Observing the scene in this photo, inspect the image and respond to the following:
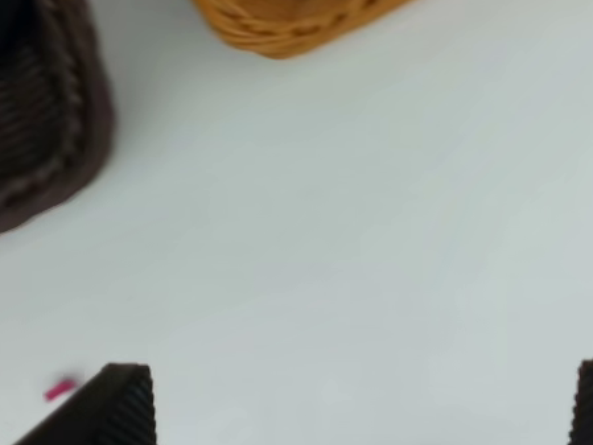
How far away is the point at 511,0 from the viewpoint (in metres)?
0.368

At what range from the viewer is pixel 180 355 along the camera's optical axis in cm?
37.8

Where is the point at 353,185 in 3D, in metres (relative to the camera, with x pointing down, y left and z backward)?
(-0.017, -0.026, -0.373)

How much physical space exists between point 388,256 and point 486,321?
0.054 m

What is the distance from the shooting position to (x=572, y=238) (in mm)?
367

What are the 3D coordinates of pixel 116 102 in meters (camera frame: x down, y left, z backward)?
(-0.056, 0.084, -0.378)

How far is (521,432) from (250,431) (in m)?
0.123

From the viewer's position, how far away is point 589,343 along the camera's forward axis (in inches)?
14.42

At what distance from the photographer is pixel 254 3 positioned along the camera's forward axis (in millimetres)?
324

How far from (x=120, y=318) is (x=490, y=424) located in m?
0.176

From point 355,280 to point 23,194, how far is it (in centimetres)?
15.4

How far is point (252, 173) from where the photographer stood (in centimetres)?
37.6

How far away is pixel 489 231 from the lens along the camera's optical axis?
14.54 inches

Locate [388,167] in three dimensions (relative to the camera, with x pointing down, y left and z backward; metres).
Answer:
(-0.026, -0.043, -0.372)

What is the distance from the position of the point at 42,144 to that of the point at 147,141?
0.155ft

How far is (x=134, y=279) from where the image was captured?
1.240 feet

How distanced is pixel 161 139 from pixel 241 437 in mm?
142

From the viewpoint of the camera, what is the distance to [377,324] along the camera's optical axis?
37.2cm
